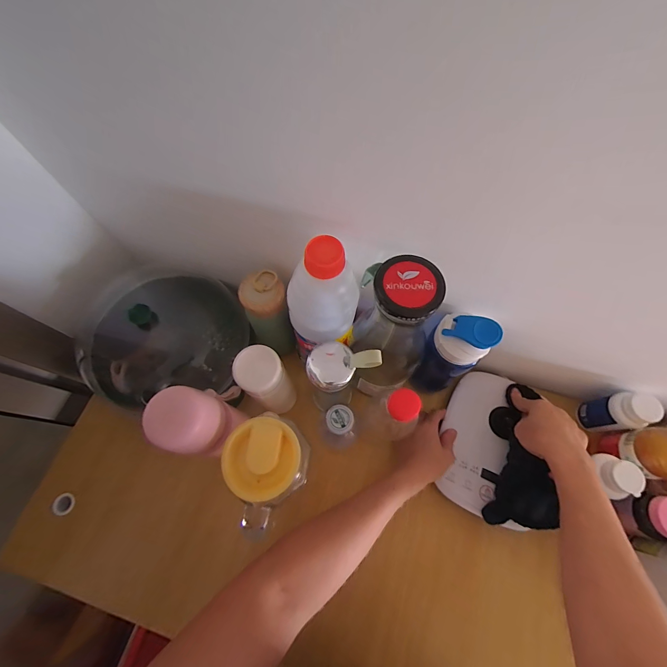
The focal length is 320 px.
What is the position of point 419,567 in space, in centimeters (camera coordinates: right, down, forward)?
(12.3, 33.2, 45.9)

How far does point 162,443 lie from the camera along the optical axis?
28.6 cm

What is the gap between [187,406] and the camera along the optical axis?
0.296 meters

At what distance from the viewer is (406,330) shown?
350 millimetres

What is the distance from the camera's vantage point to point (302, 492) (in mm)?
485

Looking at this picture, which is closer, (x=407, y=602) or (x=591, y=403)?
(x=407, y=602)

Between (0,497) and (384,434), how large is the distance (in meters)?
0.713

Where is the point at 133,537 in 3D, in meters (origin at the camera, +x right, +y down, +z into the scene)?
(-0.298, 0.303, 0.480)

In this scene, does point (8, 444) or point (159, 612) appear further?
point (8, 444)

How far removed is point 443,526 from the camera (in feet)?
1.565

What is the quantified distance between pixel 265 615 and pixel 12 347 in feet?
1.580

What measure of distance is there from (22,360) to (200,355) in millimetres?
297

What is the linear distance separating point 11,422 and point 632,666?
75.0cm

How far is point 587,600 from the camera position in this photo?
0.949 feet

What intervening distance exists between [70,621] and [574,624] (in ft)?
4.093

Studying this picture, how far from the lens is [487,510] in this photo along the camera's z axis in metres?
0.448

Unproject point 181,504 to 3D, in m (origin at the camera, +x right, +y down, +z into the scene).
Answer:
(-0.230, 0.259, 0.489)

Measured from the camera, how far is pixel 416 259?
0.308 metres

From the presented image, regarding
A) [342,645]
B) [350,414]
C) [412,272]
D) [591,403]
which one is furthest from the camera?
[591,403]

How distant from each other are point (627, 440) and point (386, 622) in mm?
413

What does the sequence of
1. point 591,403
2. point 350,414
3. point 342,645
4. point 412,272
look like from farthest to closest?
point 591,403 > point 342,645 > point 350,414 > point 412,272

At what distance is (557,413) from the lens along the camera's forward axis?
1.376 ft
